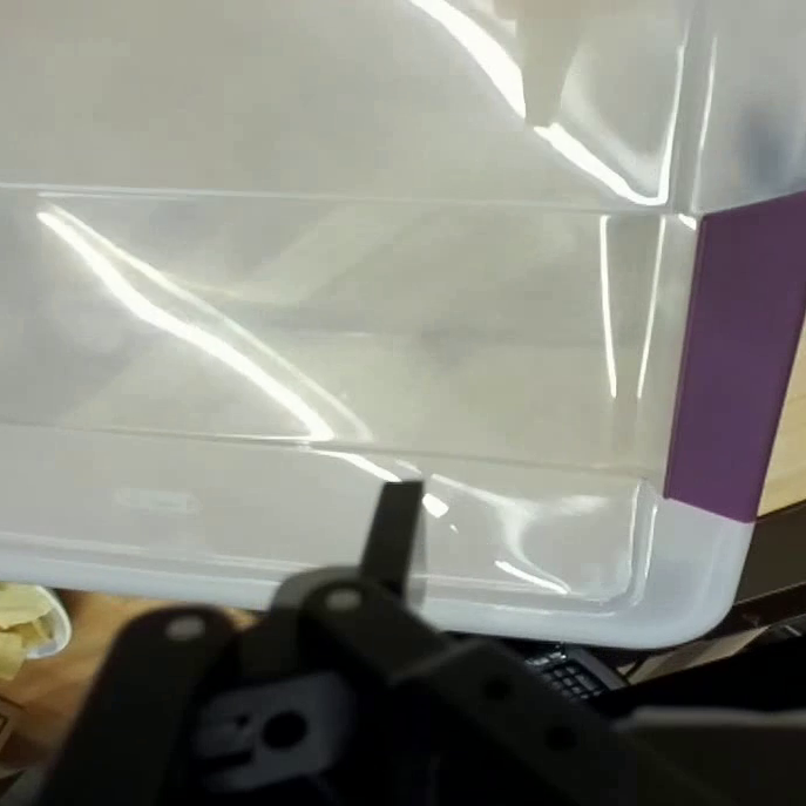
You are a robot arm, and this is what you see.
Depth-wise, the plate near column 61, row 624 or the purple latch near column 752, row 351: which comes first? Answer in JSON. -> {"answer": "purple latch"}
To pick up the purple latch near column 752, row 351, how wide is it across? (Unit: mm) Answer in JSON. -> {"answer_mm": 30}
